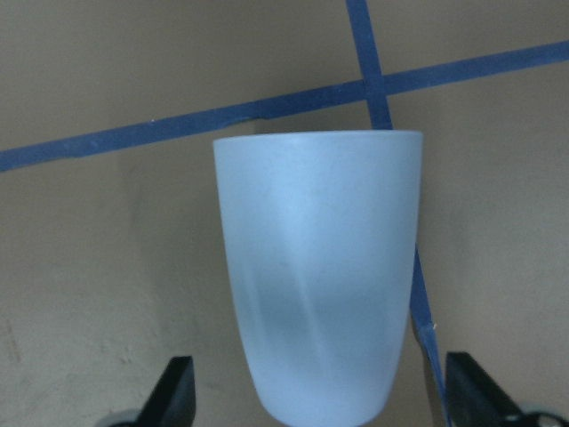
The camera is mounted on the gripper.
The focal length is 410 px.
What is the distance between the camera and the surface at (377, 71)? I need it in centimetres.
That's 20.3 cm.
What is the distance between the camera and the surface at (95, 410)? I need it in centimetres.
That's 19.5 cm.
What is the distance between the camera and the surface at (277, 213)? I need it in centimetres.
That's 13.0 cm.
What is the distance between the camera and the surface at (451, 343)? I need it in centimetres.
That's 20.6 cm.
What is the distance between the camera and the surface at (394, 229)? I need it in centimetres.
That's 13.8 cm.
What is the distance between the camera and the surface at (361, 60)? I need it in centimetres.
That's 20.2 cm.
